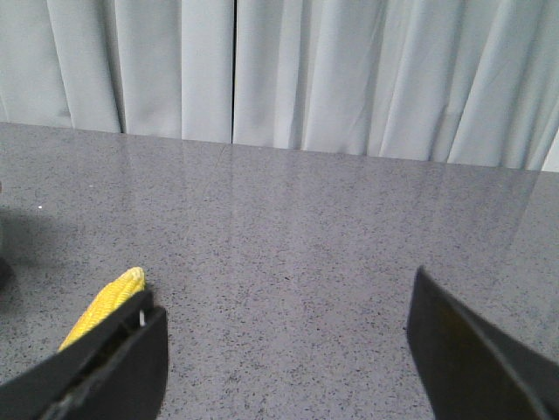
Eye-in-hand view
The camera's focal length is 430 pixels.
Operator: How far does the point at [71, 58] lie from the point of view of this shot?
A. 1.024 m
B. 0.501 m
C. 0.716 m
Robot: C
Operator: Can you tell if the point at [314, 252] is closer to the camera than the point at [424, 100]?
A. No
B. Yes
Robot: B
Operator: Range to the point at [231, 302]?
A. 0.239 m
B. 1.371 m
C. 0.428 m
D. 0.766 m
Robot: C
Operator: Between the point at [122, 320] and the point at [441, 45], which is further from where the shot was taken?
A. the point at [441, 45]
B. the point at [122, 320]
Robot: A
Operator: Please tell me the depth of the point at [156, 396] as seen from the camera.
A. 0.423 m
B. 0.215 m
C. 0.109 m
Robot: C
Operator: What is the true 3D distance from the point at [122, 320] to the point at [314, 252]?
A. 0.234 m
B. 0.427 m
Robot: B
